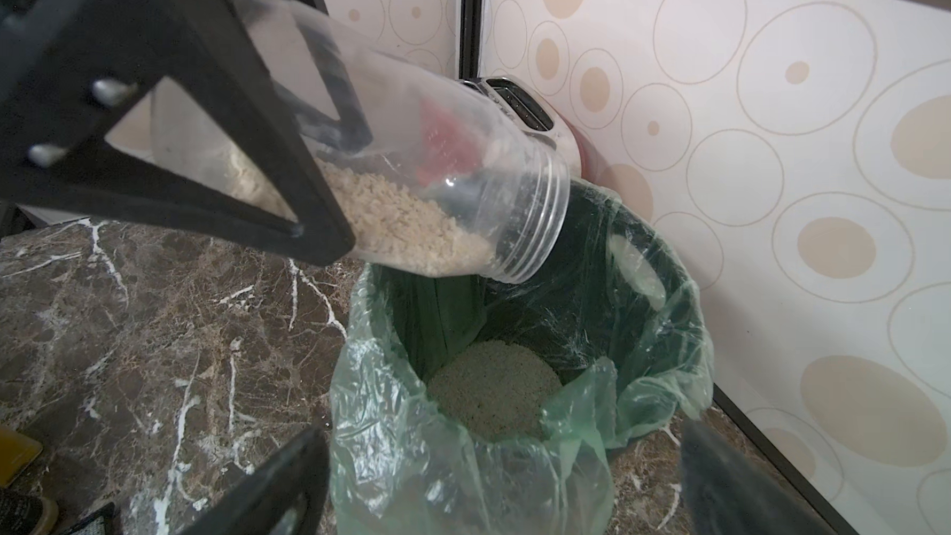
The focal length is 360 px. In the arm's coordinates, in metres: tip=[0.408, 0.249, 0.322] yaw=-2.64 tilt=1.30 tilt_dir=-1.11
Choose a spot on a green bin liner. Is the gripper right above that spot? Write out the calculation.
Green bin liner: pixel (438, 495)
Spot straight below the gripper: (482, 503)
Offset right in the picture ≈ -0.016 m
Offset up in the picture ≈ 0.002 m
Picture right, in the arm's axes = (cos(yaw), sin(yaw)) = (cos(-2.64), sin(-2.64)) = (-0.877, -0.481)
Picture up, in the arm's axes = (-sin(yaw), cos(yaw)) = (0.481, -0.877)
Move = offset right × picture right + offset up × picture up = -0.016 × (-0.877, -0.481) + 0.002 × (0.481, -0.877) = (0.015, 0.006) m
New position = tip + move = (0.408, 0.249) + (0.015, 0.006) = (0.423, 0.255) m
Distance to move = √(0.015² + 0.006²) = 0.016 m
Lined up (within 0.02 m)? 0.016 < 0.02, so yes
